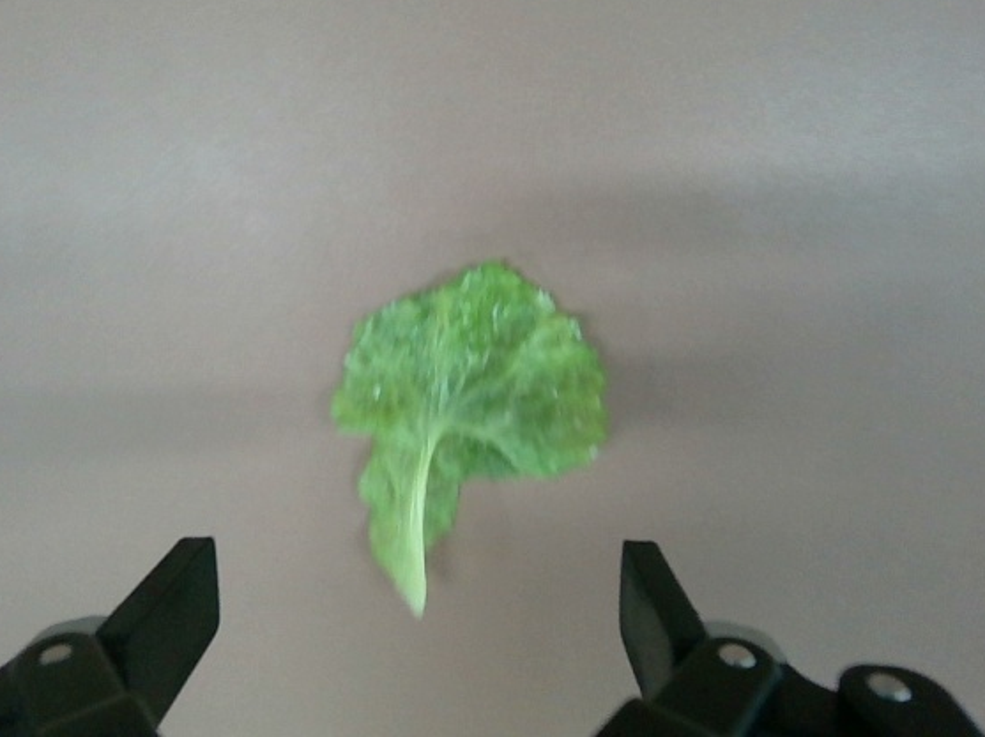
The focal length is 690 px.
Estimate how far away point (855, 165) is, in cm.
32.4
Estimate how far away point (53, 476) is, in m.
0.353
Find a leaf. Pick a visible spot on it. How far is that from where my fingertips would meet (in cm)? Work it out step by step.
Where the fingertips would meet: pixel (418, 579), depth ≈ 16.4 cm
Leaf: pixel (469, 382), depth ≈ 32.9 cm
Forward = object depth - fingertip depth = 32.9 - 16.4 = 16.5 cm
Right of the fingertips ≈ 1.4 cm
Down from the fingertips ≈ -3.3 cm
Total distance = √(forward² + right² + down²) = √(16.5² + 1.4² + (-3.3)²) = 16.9 cm
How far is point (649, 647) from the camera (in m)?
0.125
